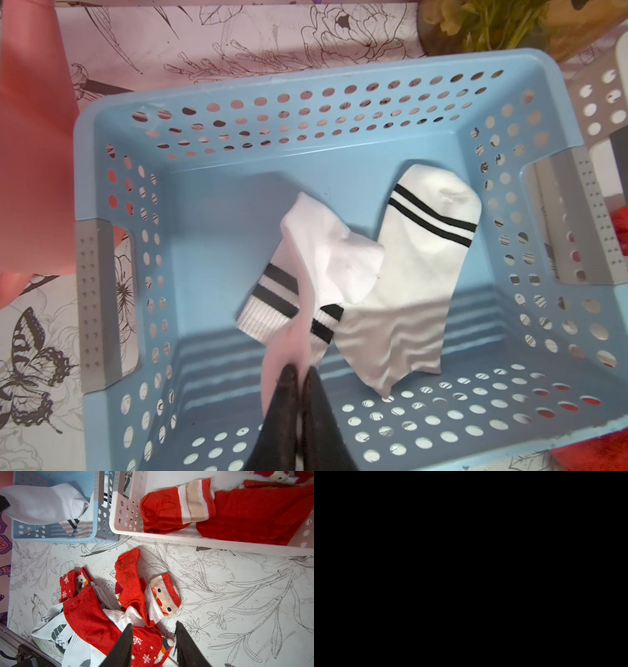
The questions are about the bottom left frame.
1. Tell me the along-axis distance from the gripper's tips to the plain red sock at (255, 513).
123 millimetres
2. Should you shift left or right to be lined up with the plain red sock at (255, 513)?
right
